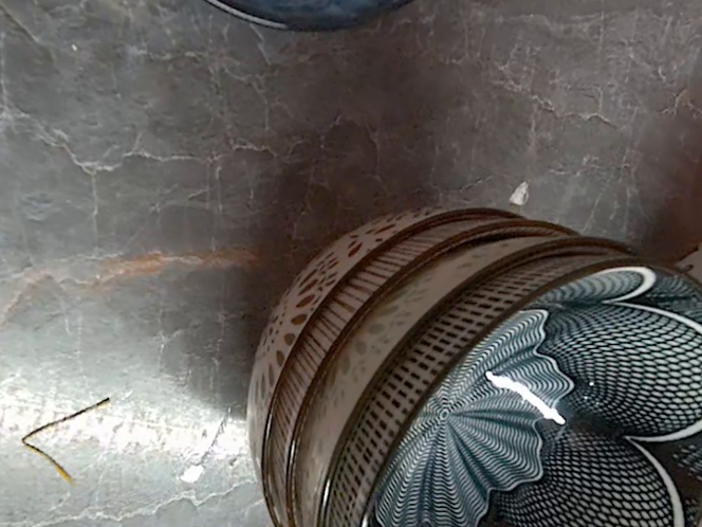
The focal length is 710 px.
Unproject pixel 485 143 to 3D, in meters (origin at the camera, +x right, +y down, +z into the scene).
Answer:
(0.045, -0.038, 0.276)

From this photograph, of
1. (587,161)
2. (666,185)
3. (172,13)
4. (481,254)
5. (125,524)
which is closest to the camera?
(481,254)

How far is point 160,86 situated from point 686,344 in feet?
0.50

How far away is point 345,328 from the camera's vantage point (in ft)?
0.56

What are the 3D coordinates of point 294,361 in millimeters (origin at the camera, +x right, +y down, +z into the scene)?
(-16, 24, 182)

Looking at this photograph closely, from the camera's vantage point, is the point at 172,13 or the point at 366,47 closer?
the point at 172,13

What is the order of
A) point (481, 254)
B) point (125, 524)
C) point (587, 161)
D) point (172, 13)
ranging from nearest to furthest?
point (481, 254) < point (172, 13) < point (125, 524) < point (587, 161)

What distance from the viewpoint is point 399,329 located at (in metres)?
0.16

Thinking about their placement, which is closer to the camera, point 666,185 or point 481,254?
point 481,254

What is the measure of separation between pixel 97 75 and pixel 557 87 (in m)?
0.17

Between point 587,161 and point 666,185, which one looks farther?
point 666,185

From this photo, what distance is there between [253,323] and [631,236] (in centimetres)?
18.0

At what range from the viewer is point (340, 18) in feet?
0.54

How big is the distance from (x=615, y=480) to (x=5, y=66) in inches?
7.88

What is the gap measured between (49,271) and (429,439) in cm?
12.1

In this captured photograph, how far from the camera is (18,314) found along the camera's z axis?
0.19 metres

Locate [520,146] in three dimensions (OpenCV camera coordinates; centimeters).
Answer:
(5.9, -3.8, 28.5)

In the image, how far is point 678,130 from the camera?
13.02 inches

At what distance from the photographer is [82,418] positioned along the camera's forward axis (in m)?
0.21

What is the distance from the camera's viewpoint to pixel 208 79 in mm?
210

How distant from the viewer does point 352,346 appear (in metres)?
0.17

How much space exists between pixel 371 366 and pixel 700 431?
0.10 metres

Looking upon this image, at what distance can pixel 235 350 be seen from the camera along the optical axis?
239mm
